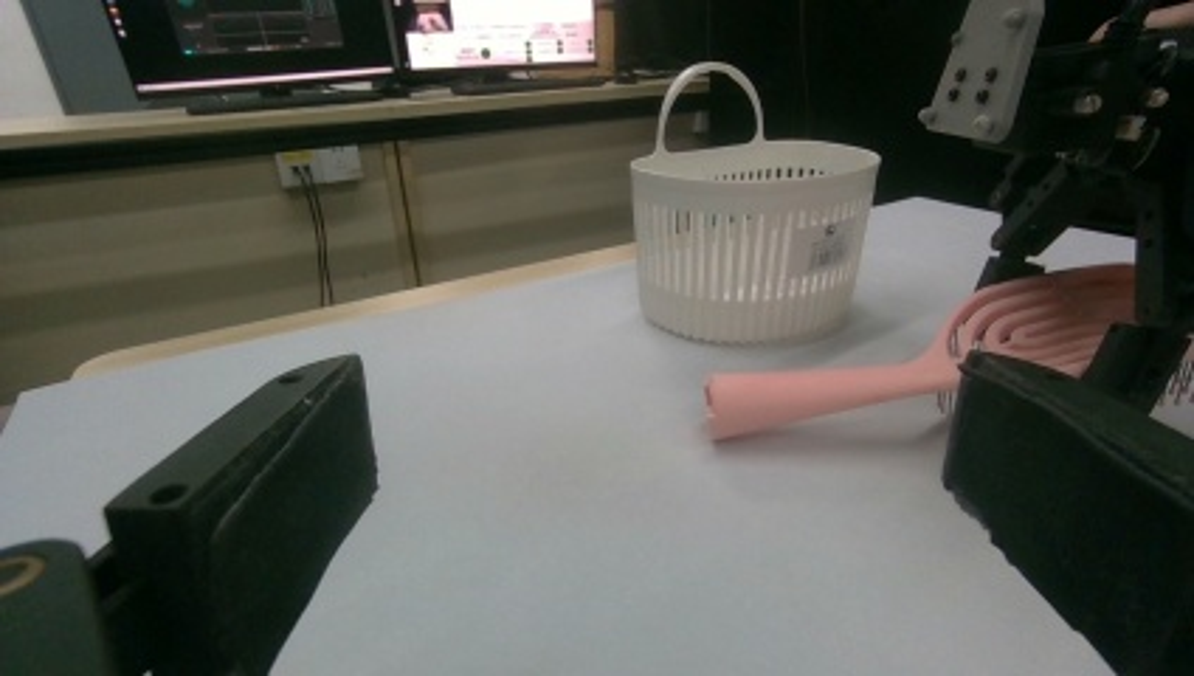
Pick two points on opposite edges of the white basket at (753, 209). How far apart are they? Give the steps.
Real size ~ 13.8 cm
Edges: (633, 185), (862, 233)
Size in pixels = sqrt((862 - 633)**2 + (233 - 185)**2) = 234 px
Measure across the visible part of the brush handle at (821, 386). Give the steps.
Real size ~ 10.9 cm
Edges: (708, 409), (951, 360)
Size in pixels = sqrt((951 - 708)**2 + (409 - 360)**2) = 248 px
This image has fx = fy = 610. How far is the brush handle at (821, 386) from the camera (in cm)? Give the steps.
Depth = focal length * real size / size in pixels = 610 * 10.9 / 248 = 26.8 cm
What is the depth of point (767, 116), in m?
1.474
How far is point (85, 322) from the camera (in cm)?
123.3
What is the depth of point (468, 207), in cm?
154.6
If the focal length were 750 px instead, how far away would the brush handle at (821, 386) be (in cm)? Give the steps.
Depth = focal length * real size / size in pixels = 750 * 10.9 / 248 = 33.0 cm
